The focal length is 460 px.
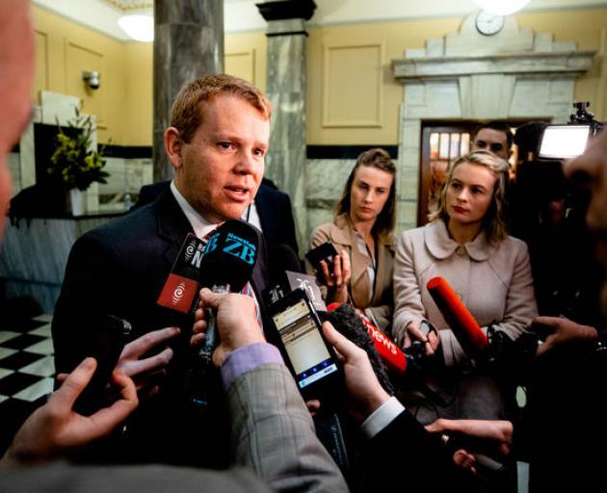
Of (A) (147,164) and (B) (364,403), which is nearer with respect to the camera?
(B) (364,403)

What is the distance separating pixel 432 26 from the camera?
18.6 ft

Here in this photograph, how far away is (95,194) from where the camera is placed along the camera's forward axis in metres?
6.70

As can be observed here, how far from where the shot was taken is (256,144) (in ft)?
4.27

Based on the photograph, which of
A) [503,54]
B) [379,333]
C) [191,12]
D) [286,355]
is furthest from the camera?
[503,54]

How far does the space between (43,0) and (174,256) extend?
6.20 metres

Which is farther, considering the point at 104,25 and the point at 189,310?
the point at 104,25

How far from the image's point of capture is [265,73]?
6277mm

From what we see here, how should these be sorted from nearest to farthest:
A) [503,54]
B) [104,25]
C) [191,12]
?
[191,12]
[503,54]
[104,25]

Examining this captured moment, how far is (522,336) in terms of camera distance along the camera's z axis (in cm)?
142

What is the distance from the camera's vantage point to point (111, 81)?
692cm

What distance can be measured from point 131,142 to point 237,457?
7.35m

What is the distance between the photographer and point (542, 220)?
80.6 inches

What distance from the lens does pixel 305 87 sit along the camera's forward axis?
19.9ft

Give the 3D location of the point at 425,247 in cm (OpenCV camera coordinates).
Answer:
(53, 1, 199)

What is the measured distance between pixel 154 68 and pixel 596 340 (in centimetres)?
337

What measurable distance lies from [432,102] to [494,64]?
32.0 inches

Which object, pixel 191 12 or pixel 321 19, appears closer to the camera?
pixel 191 12

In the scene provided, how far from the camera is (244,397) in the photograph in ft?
2.16

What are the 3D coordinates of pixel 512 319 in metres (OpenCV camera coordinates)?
(0.82, 0.29, 1.80)

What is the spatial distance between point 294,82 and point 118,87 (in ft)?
9.81

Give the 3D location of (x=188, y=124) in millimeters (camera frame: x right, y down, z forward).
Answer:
(-326, -345, 1296)

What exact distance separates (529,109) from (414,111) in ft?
4.38
